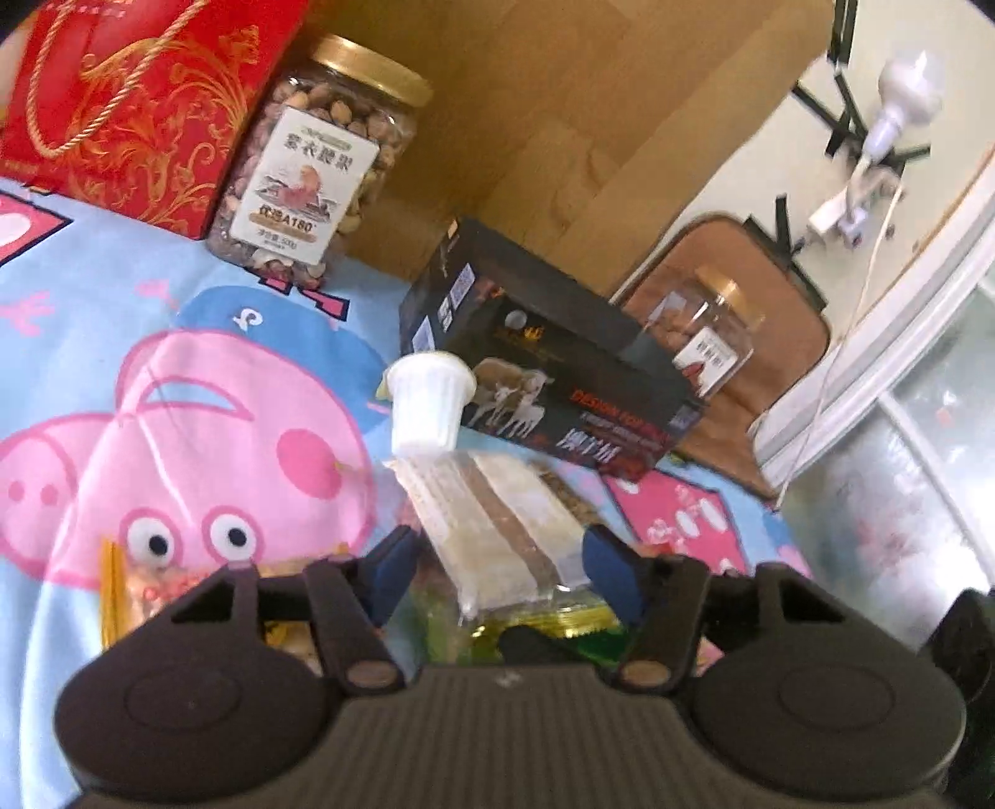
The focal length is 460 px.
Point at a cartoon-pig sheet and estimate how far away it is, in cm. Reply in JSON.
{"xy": [186, 405], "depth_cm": 15.6}
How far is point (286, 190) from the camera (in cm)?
21.6
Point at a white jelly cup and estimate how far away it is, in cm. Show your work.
Pixel: (430, 405)
Edges: (391, 408), (473, 396)
Apparent size = sqrt((473 - 391)^2 + (408 - 396)^2) = 83 px
Physical size: about 4.1 cm
Distance from the camera = focal length * physical size / apparent size = 460 * 4.1 / 83 = 22.7 cm
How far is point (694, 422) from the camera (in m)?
0.317
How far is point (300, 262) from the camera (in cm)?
25.3
